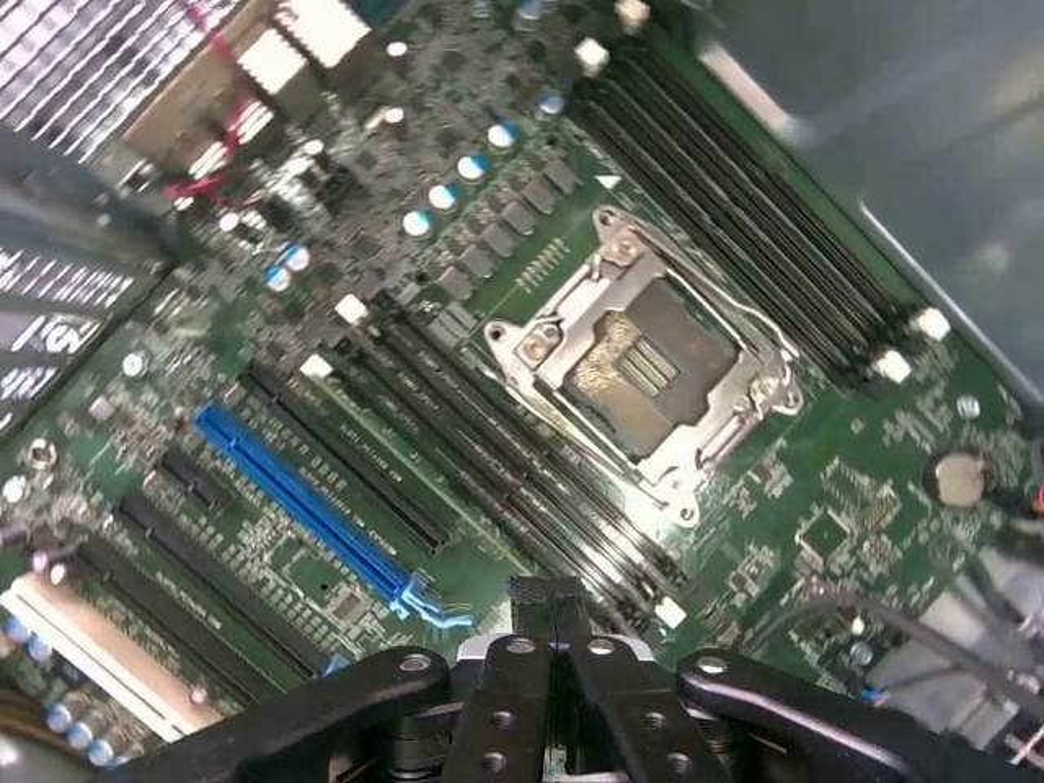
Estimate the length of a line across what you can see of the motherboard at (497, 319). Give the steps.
Actual size ≈ 30.1 cm
Endpoints: (41, 402), (880, 250)
Size in pixels = √((880 - 41)² + (402 - 250)²) = 853 px
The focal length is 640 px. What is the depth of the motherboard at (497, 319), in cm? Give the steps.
Depth = focal length × actual size / size in pixels = 640 × 30.1 / 853 = 22.6 cm
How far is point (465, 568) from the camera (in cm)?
22.9
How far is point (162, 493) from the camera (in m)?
0.22
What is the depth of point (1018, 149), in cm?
16.3
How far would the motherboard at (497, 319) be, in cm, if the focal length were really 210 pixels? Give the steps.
Depth = focal length × actual size / size in pixels = 210 × 30.1 / 853 = 7.4 cm
